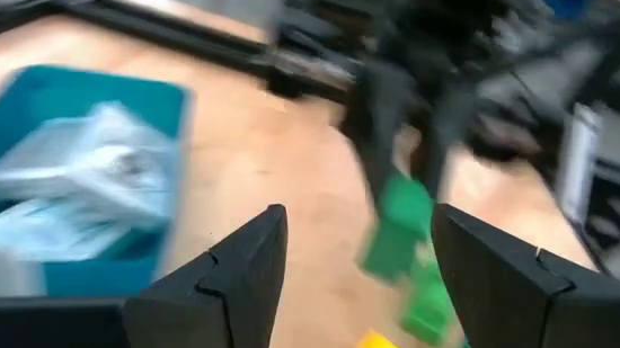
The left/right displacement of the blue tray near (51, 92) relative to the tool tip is 0.23 meters left.
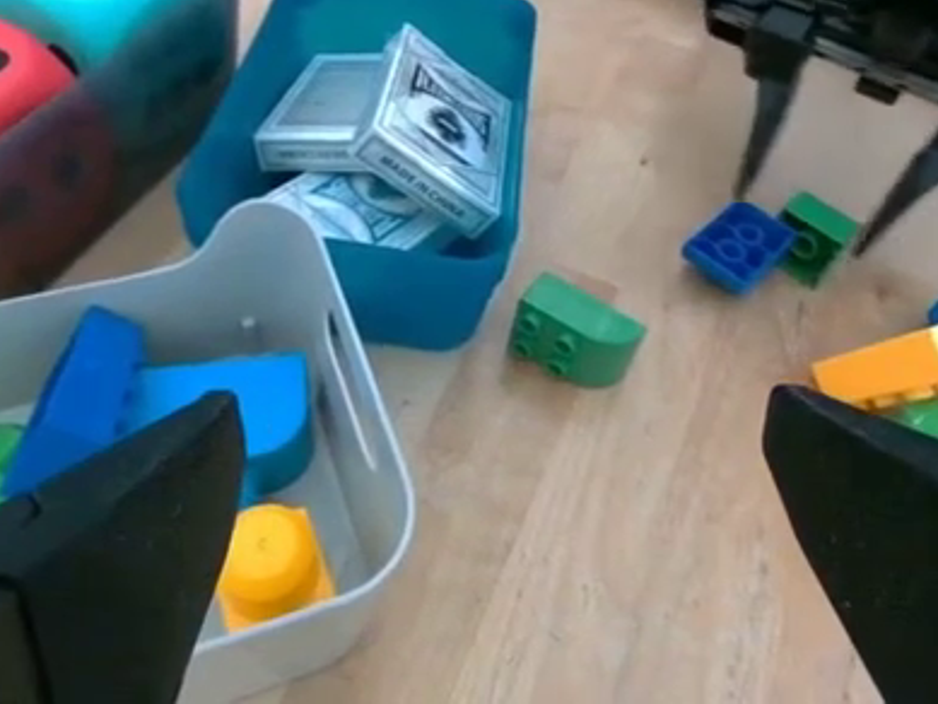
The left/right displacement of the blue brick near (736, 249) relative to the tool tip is 0.13 meters right.
